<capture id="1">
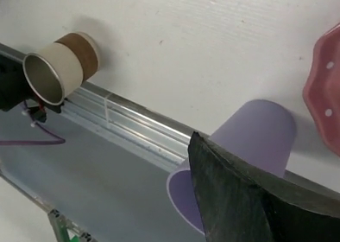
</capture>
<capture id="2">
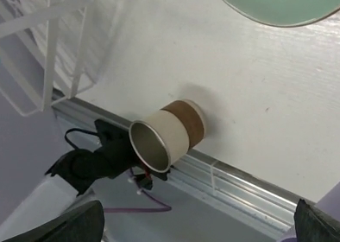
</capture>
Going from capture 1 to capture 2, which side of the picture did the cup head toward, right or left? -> Right
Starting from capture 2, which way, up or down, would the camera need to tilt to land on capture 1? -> Down
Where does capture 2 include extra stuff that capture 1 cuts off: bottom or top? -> Top
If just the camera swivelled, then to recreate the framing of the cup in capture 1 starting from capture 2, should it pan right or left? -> Right
